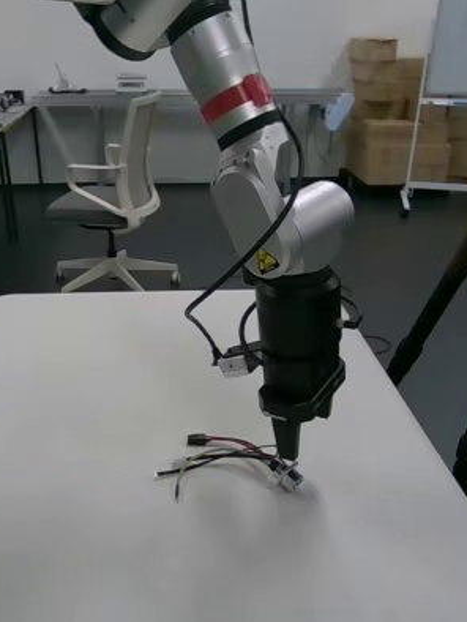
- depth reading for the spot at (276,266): 603 millimetres
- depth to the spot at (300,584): 617 millimetres
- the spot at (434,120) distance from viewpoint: 4604 millimetres
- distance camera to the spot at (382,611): 591 millimetres
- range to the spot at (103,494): 729 millimetres
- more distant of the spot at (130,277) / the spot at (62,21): the spot at (62,21)
